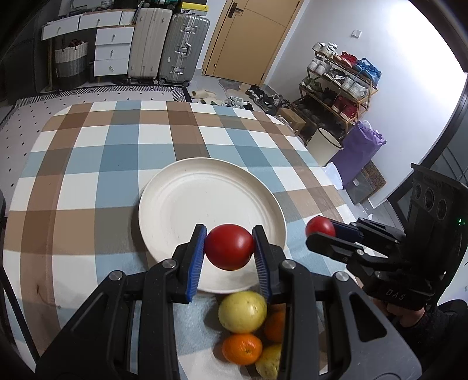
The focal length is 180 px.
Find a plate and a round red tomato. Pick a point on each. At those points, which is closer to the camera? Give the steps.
Plate: pixel (210, 191), depth ≈ 26.6 cm
Round red tomato: pixel (230, 245), depth ≈ 10.5 cm
Depths: 10.5 < 26.6
Closer to the camera: round red tomato
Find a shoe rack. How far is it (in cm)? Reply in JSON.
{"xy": [363, 103], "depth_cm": 108.5}
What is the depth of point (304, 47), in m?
1.595
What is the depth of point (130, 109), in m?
0.342
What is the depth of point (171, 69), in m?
1.348
